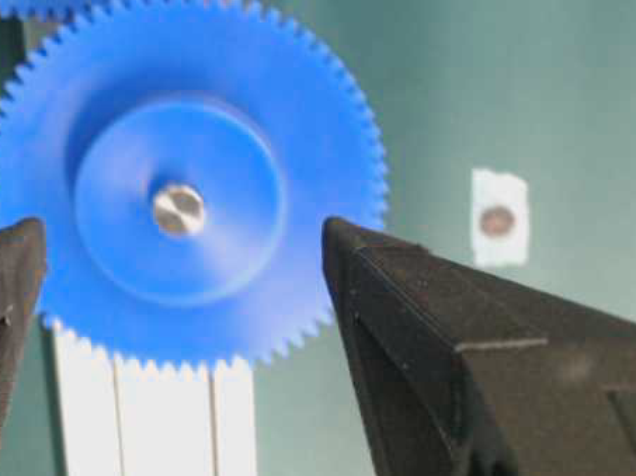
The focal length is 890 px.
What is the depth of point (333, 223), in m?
0.163
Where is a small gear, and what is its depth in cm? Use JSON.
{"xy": [184, 177], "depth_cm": 21.4}
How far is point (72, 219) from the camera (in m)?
0.223
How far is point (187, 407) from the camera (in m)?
0.301
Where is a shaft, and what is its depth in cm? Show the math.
Location: (179, 209)
Edges: (152, 210), (204, 210)
Size in pixels = 204 - 152 = 52 px
True size: about 1.2 cm
Depth = focal length * true size / size in pixels = 890 * 1.2 / 52 = 20.5 cm
